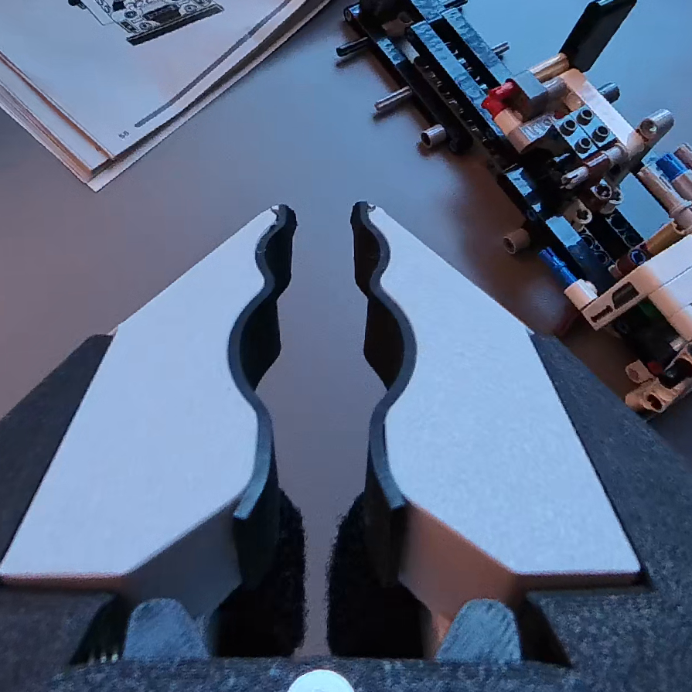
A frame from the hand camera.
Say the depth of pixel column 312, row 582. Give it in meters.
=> about 0.204 m
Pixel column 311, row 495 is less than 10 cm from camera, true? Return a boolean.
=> false
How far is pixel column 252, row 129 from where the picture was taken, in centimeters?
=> about 24.9 cm
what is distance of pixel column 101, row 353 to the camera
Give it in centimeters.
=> about 9.2 cm
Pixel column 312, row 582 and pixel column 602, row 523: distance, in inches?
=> about 5.8 in
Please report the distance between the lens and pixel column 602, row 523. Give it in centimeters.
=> about 7.2 cm
